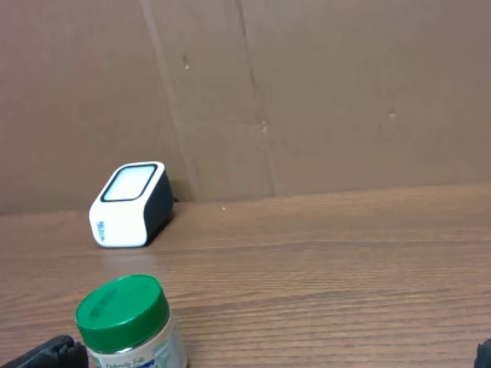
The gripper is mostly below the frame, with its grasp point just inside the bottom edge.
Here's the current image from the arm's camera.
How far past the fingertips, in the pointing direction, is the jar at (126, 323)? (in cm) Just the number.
14.8
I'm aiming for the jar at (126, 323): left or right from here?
left
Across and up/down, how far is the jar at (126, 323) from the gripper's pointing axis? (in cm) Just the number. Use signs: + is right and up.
[-11.6, -11.6]
